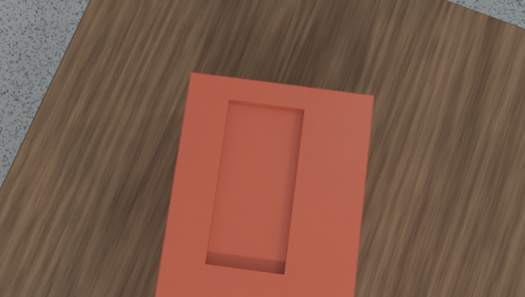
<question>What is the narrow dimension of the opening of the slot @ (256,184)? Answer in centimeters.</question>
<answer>Roughly 3.5 cm.</answer>
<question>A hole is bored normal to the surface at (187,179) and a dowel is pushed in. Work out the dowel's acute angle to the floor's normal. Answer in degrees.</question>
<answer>Roughly 0°.</answer>
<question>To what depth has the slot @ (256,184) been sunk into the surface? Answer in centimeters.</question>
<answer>Roughly 0.4 cm.</answer>
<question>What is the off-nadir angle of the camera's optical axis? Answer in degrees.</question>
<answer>Roughly 9°.</answer>
